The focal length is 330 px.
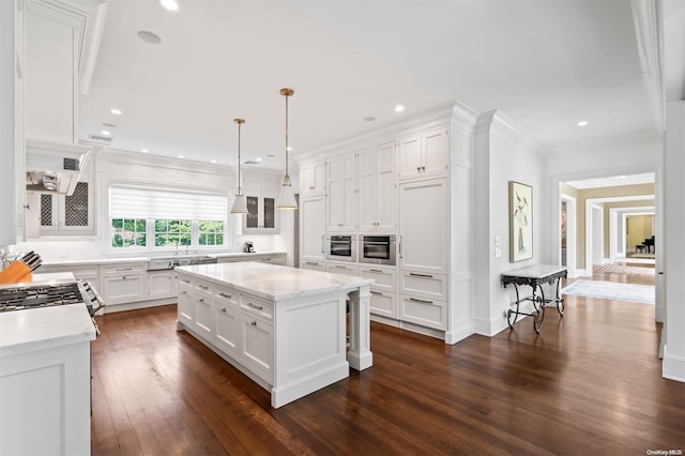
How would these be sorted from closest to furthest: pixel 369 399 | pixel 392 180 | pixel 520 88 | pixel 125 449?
pixel 125 449
pixel 369 399
pixel 520 88
pixel 392 180

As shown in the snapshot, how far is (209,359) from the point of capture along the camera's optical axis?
10.8 feet

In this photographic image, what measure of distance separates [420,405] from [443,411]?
0.56 feet

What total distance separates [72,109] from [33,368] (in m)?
1.63

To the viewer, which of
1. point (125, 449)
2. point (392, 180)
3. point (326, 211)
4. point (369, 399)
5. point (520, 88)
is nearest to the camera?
point (125, 449)

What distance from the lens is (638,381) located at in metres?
2.83

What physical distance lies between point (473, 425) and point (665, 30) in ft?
8.58

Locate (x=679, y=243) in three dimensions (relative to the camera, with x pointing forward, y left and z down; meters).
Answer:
(2.86, -2.90, 0.13)

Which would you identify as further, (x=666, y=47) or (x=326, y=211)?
(x=326, y=211)

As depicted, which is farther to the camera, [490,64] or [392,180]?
[392,180]

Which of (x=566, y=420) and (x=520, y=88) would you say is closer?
(x=566, y=420)

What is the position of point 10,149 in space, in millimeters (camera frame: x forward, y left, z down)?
(1206, 1207, -286)

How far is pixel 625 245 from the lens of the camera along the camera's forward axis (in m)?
16.2

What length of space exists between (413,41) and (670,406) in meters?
3.28

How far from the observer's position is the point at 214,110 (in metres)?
3.85

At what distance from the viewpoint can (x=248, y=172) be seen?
714 centimetres

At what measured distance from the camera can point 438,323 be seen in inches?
154

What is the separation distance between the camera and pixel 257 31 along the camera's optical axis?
234cm

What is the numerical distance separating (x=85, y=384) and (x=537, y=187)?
6.04 meters

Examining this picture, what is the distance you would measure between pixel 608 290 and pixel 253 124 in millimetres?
7640

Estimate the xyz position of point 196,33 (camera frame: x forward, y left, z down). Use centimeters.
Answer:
(236, 104, -138)

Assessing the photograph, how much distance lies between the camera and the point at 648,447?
198 cm

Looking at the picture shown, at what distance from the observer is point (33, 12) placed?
200cm
